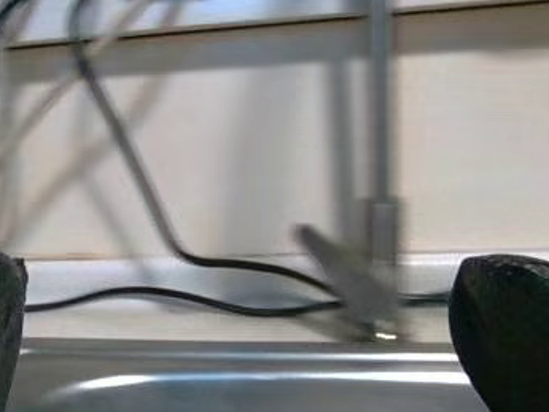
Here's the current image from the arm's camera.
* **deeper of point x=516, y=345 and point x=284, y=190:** point x=284, y=190
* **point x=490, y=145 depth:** 43.5 centimetres
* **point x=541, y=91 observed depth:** 42.4 centimetres
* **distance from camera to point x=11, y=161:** 45.5 centimetres
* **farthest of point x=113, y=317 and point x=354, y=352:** point x=113, y=317
